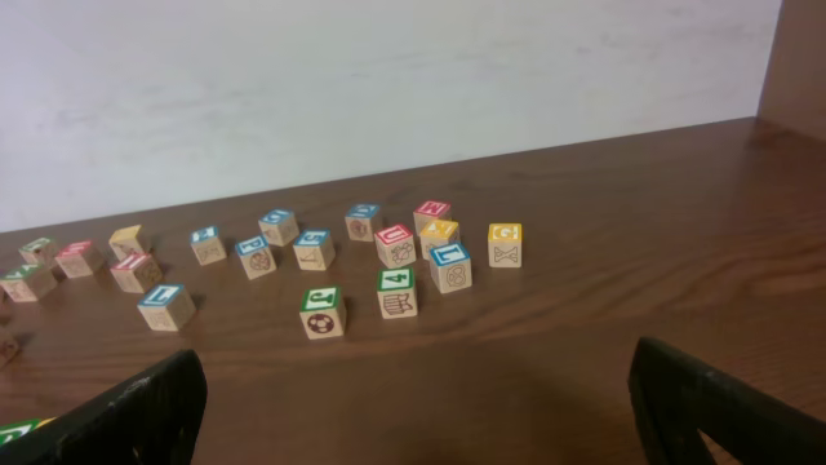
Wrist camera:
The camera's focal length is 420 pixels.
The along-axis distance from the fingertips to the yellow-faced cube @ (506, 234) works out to 28.0 cm.
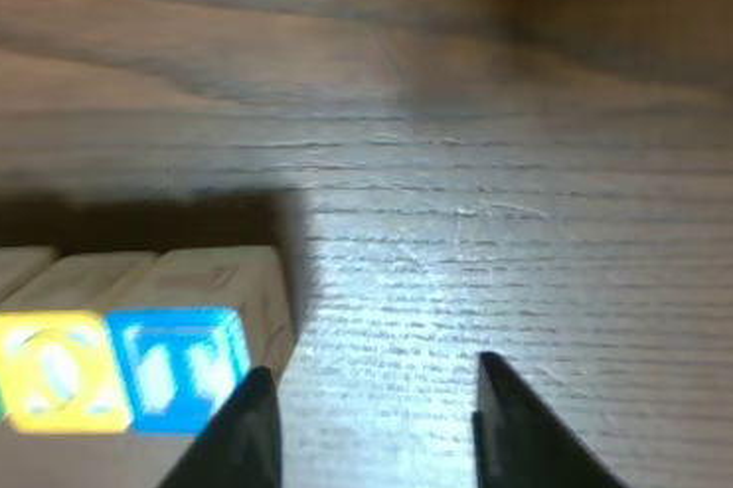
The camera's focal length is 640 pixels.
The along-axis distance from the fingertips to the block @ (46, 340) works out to 3.8 cm.
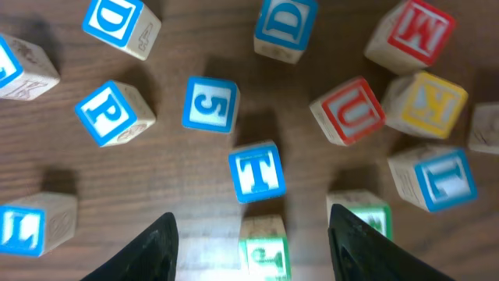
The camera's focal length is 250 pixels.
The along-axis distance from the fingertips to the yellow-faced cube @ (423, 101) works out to 7.0 cm.
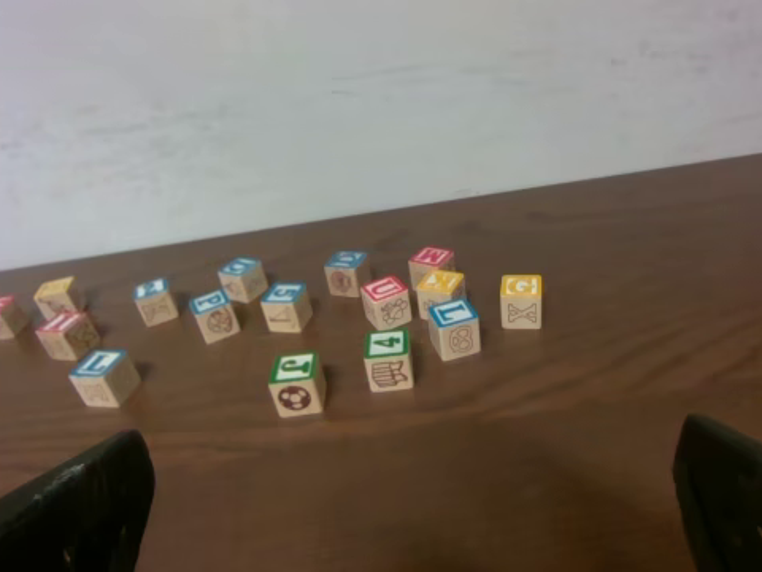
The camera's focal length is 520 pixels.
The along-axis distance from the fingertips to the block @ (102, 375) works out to 22.9 cm.
